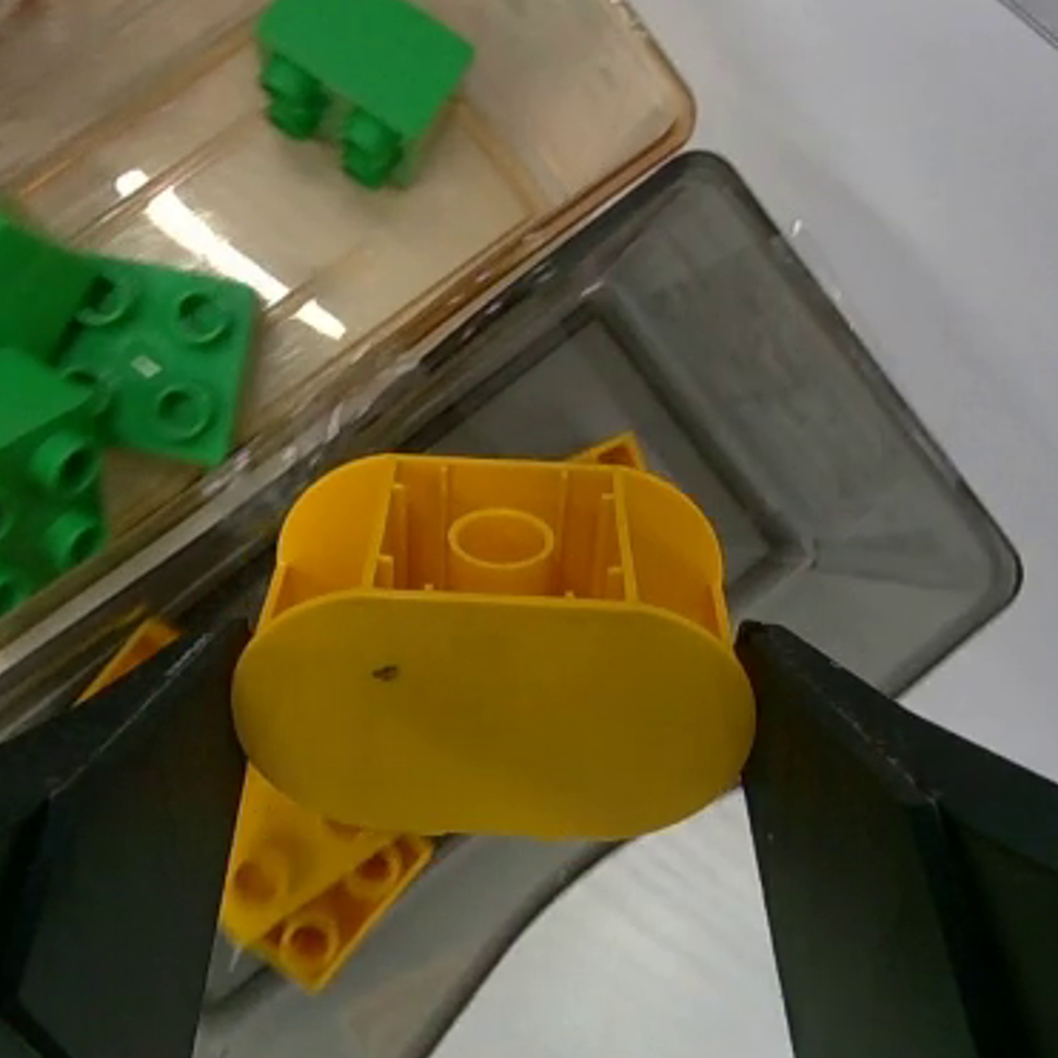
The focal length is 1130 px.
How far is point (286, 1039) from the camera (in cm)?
20.9
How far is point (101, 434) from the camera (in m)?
0.184
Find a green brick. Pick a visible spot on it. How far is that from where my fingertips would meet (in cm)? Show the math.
Where the fingertips would meet: at (489, 646), depth ≈ 14.9 cm
Green brick: at (363, 72), depth ≈ 18.0 cm
Ahead = object depth − fingertip depth = 18.0 − 14.9 = 3.1 cm
Right of the fingertips ≈ -2.0 cm
Down from the fingertips ≈ -8.8 cm
Straight-line distance = √(ahead² + right² + down²) = √(3.1² + (-2.0)² + (-8.8)²) = 9.5 cm
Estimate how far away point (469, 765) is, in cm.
13.7
